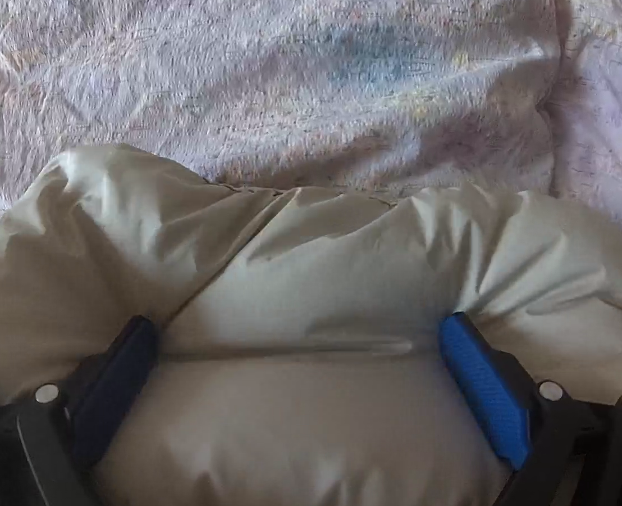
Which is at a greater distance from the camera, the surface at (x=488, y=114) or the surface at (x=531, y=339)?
Out of the surface at (x=488, y=114) and the surface at (x=531, y=339), the one further from the camera is the surface at (x=488, y=114).

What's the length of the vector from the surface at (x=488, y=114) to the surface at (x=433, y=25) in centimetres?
Measured in 3D, the distance from the surface at (x=488, y=114) to the surface at (x=433, y=25) is 5.8 centimetres.

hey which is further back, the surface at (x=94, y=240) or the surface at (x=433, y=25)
Depth comparison of the surface at (x=94, y=240) and the surface at (x=433, y=25): the farther is the surface at (x=433, y=25).

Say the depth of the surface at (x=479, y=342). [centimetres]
The distance between the camera and the surface at (x=479, y=342) comes out to 9.7 centimetres.

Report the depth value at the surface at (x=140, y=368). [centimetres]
The image puts the surface at (x=140, y=368) at a depth of 9.5 centimetres.

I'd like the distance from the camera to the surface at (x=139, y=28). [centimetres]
From the viewpoint of this photo, the surface at (x=139, y=28) is 16.4 centimetres away.

